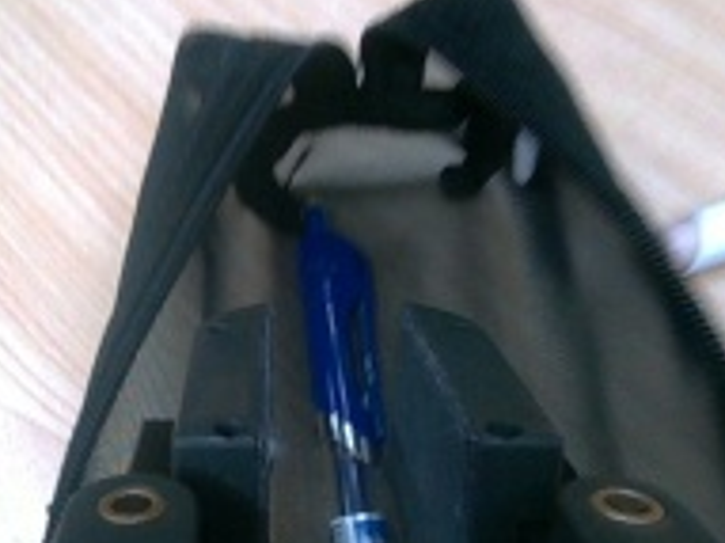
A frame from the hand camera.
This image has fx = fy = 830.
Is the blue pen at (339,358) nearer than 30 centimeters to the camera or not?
Yep.
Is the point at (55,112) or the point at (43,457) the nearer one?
point at (43,457)
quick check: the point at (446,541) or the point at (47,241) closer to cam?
point at (446,541)
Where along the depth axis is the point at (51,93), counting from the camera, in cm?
23.2
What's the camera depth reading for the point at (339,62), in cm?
16.4
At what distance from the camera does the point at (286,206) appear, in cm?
19.7
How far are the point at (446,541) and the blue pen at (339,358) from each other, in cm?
9.9
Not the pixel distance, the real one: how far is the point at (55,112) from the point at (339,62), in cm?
10.5
